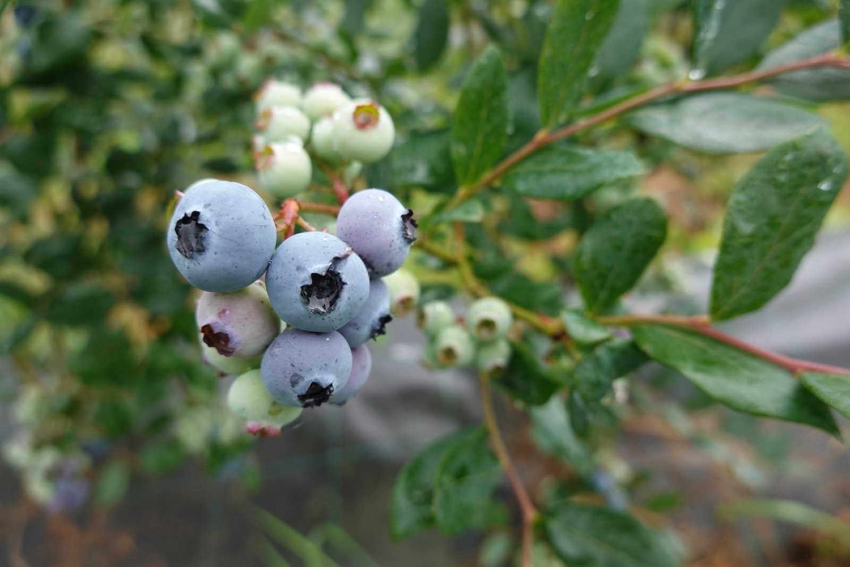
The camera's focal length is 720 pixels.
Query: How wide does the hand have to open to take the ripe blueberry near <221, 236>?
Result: 0.6 in
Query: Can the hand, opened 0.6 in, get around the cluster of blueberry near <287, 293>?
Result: Nope
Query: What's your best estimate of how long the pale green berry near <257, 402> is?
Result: 0.5 in
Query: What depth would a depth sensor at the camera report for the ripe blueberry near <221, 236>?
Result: 3.9 in
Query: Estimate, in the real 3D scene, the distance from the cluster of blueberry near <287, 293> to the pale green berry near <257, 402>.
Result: 1.0 in
